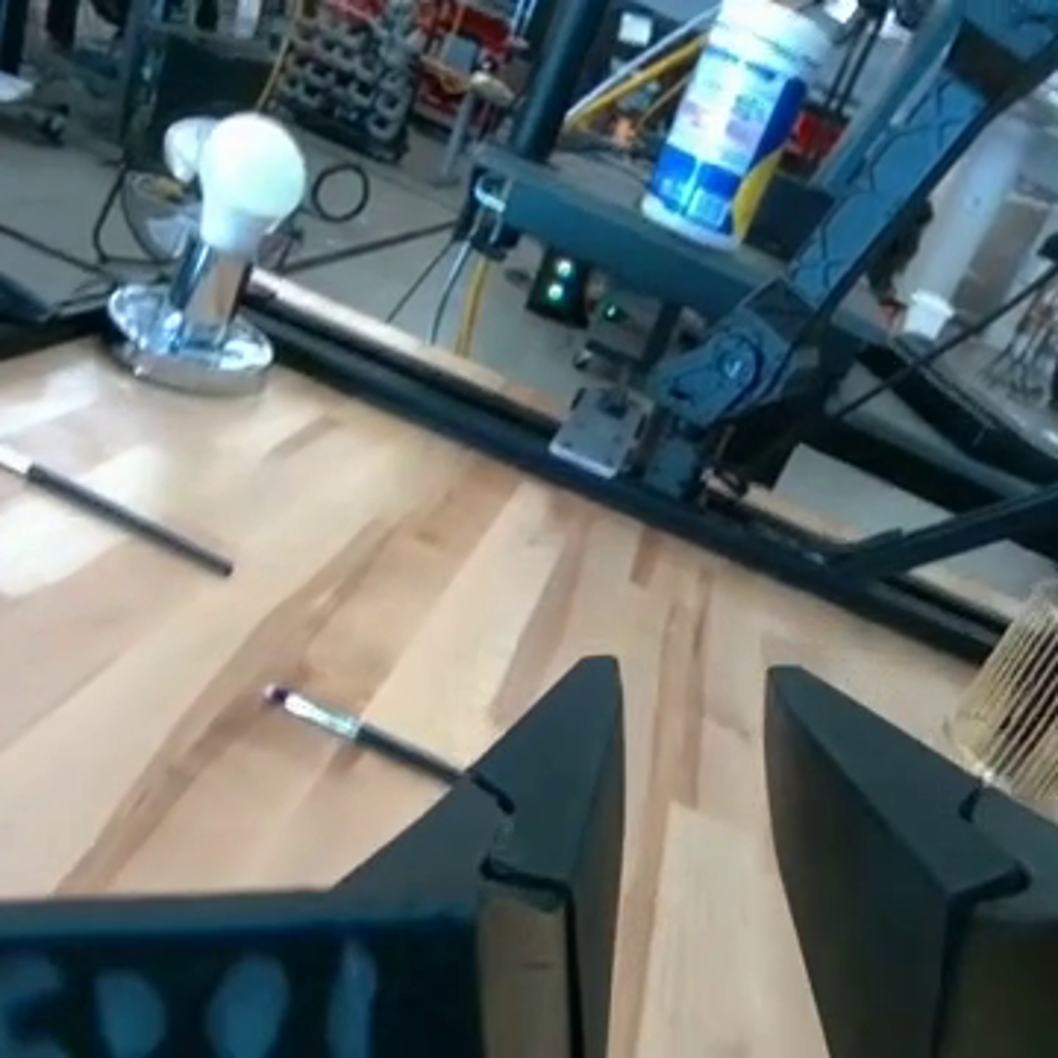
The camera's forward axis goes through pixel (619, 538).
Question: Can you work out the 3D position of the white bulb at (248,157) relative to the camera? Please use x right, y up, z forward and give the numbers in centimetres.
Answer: (-20.7, 21.2, 52.6)

